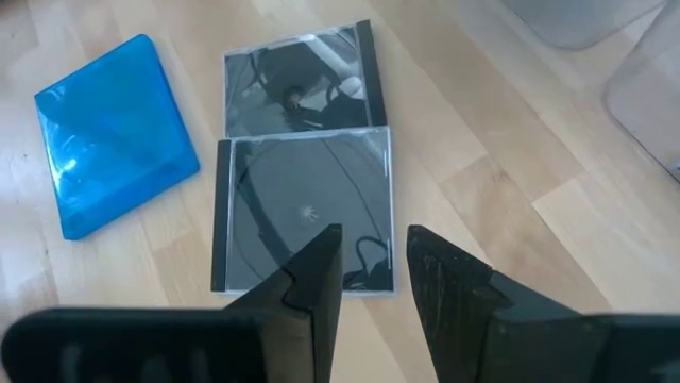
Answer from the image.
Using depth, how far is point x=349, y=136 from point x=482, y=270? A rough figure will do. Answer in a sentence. In the real scene, point x=349, y=136 and point x=482, y=270 are separated by 22 cm, point to point.
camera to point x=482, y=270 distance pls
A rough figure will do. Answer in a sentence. The photo places point x=482, y=270 at a depth of 7 cm.
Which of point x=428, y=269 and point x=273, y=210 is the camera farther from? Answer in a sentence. Between point x=428, y=269 and point x=273, y=210, the greater distance from the camera belongs to point x=273, y=210.
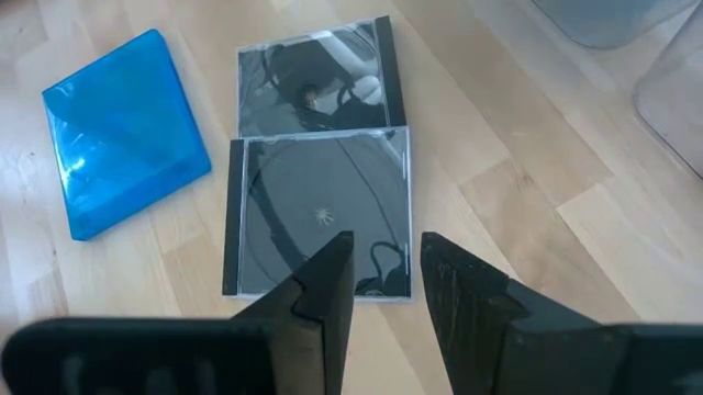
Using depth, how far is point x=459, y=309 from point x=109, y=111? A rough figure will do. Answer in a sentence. In the real scene, point x=459, y=309 and point x=109, y=111 are separated by 38 cm, point to point.
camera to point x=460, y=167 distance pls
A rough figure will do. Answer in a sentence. The photo places point x=460, y=167 at a depth of 27 cm.
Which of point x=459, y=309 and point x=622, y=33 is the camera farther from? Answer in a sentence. Between point x=459, y=309 and point x=622, y=33, the greater distance from the camera belongs to point x=622, y=33.
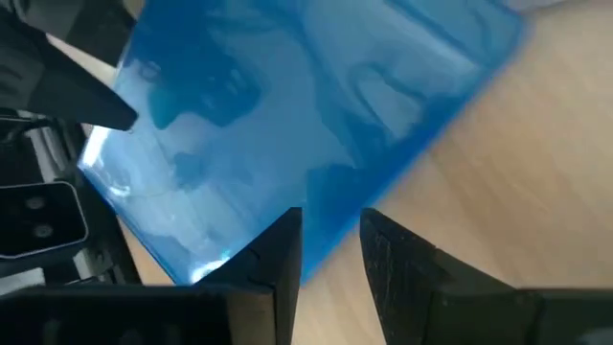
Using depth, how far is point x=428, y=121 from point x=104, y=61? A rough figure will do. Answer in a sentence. In the real scene, point x=428, y=121 and point x=104, y=61 are separated by 17 cm, point to point.
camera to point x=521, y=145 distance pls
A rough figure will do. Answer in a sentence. The photo places point x=521, y=145 at a depth of 10 cm.
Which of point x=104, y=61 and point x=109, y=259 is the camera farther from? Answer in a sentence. Between point x=104, y=61 and point x=109, y=259, the greater distance from the camera belongs to point x=109, y=259.
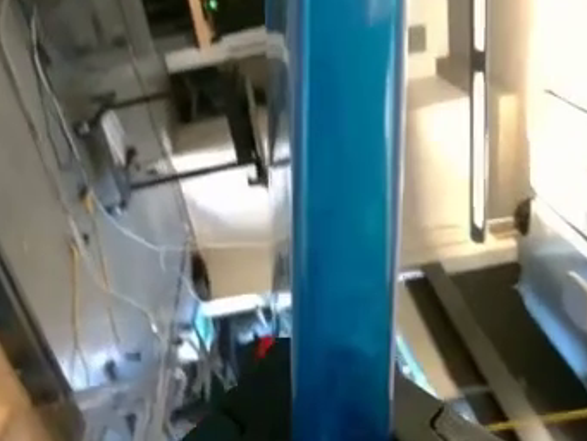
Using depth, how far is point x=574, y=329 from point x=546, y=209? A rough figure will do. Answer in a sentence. In the real scene, point x=574, y=329 and point x=546, y=209 are separated by 79 cm, point to point.
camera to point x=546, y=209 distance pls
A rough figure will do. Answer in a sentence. The photo places point x=546, y=209 at a depth of 380 cm.
